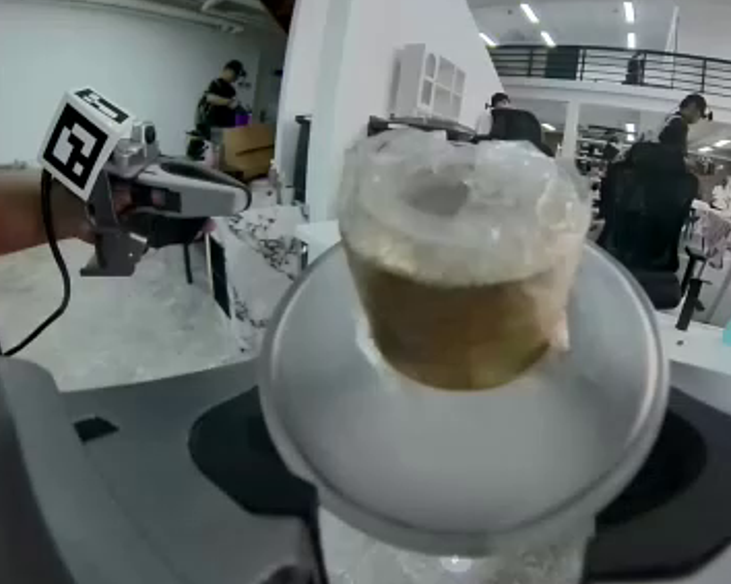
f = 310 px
- farther item, pixel (428, 11) vs pixel (581, 9): pixel (581, 9)
- depth diff pixel (672, 1) - pixel (647, 252) (meters): 1.06
- line length pixel (647, 252) to pixel (267, 310) (meters): 2.20
- pixel (267, 310) depth value (meters): 1.92
- distance between pixel (581, 9) and pixel (624, 118) (meters): 3.01
- distance from camera to pixel (624, 118) (meters): 4.50
- pixel (719, 124) camera range (meters): 2.80
